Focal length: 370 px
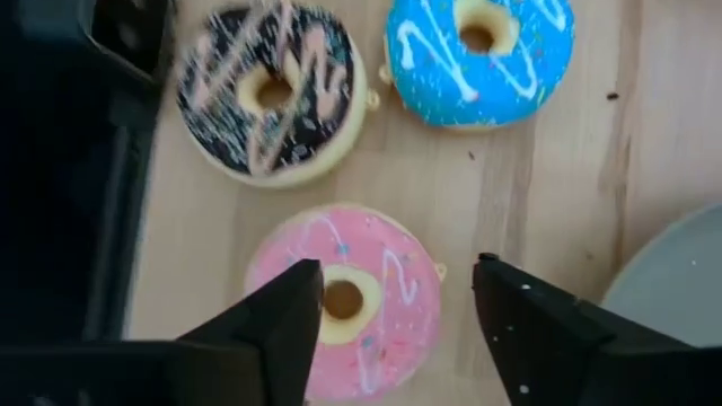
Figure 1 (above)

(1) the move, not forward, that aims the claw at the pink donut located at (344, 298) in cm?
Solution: 1.8 left; 3.5 down
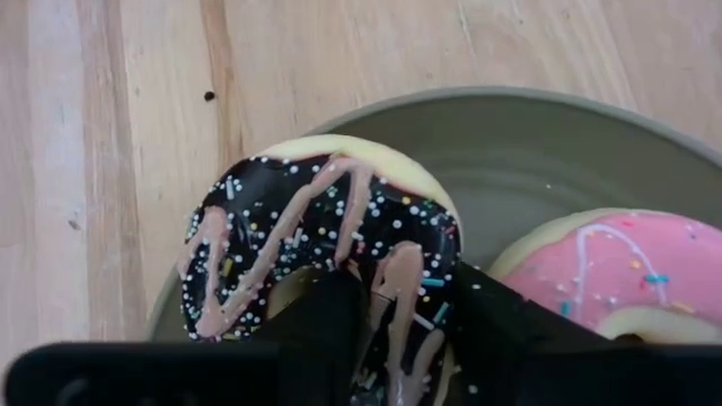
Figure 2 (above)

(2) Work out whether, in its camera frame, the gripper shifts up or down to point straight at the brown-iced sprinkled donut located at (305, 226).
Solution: up
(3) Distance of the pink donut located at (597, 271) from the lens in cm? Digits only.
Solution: 7.2
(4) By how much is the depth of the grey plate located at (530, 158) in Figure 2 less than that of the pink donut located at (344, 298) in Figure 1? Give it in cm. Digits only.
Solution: 4.2
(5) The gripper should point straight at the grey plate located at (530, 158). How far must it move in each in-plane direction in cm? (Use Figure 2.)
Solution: 4.1 right; 3.0 up
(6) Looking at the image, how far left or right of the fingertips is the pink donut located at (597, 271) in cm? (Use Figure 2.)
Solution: 3.6 right
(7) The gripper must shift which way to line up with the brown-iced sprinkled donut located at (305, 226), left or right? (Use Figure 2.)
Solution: left
